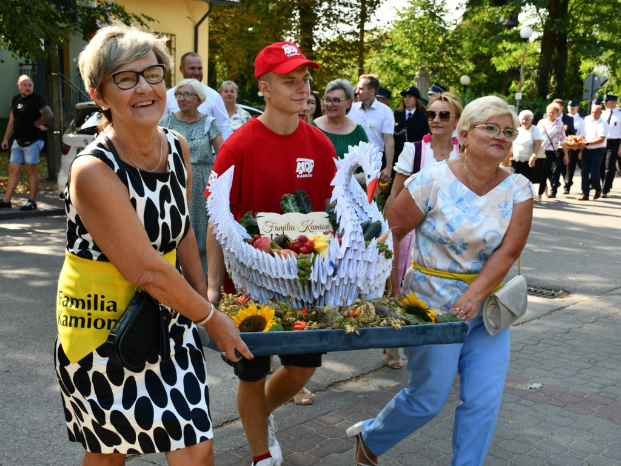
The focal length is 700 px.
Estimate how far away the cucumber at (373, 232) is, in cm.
305.9
